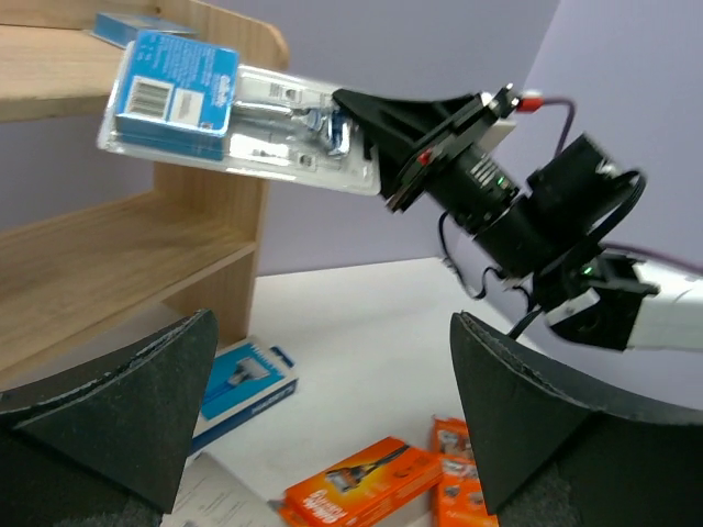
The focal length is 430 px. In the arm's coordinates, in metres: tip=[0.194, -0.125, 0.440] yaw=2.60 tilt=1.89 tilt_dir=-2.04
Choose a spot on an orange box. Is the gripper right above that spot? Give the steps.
Orange box: at (375, 482)
Where the gripper would land: below the image
Offset right in the image ~ 0.125 m
Offset up in the image ~ 0.182 m
Image right, in the arm's axes = (cos(yaw), sin(yaw)) = (cos(2.60), sin(2.60)) = (-0.857, 0.516)
Image up, in the arm's axes = (-sin(yaw), cos(yaw)) = (-0.516, -0.857)
Move = offset right * image right + offset up * image up = 0.125 * (-0.857, 0.516) + 0.182 * (-0.516, -0.857) = (-0.201, -0.091) m
Goal = tip + move = (0.194, -0.125) + (-0.201, -0.091) = (-0.007, -0.216) m
Distance to move = sqrt((-0.201)**2 + (-0.091)**2) = 0.221 m
Lined up (within 0.02 m)? 0.221 >= 0.02, so no
